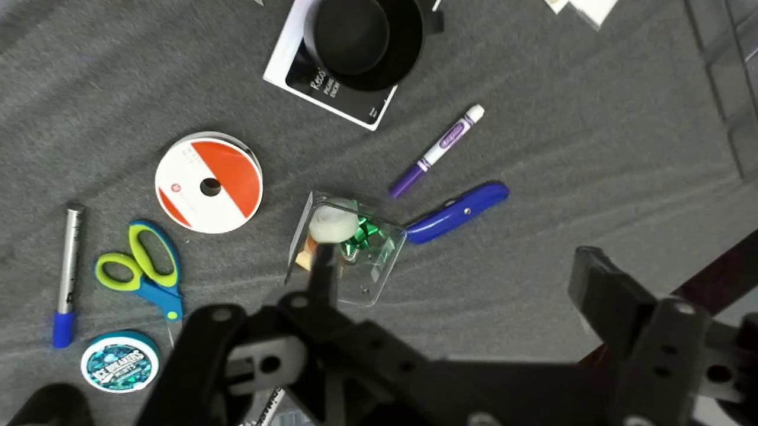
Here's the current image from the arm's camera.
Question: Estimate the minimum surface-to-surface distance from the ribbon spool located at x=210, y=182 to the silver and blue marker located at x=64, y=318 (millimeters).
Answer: roughly 72mm

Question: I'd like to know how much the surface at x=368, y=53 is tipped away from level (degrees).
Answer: roughly 15°

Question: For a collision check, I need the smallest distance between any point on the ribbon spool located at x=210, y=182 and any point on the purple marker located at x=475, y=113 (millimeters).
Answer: roughly 143mm

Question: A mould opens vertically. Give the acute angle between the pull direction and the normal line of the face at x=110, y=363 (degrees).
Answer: roughly 2°

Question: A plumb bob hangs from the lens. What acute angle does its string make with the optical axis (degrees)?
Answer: roughly 28°

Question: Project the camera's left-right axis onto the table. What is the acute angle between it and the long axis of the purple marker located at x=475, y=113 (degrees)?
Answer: roughly 45°

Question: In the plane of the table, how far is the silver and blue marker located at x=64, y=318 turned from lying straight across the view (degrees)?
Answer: roughly 72°

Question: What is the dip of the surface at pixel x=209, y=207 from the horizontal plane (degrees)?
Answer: roughly 2°

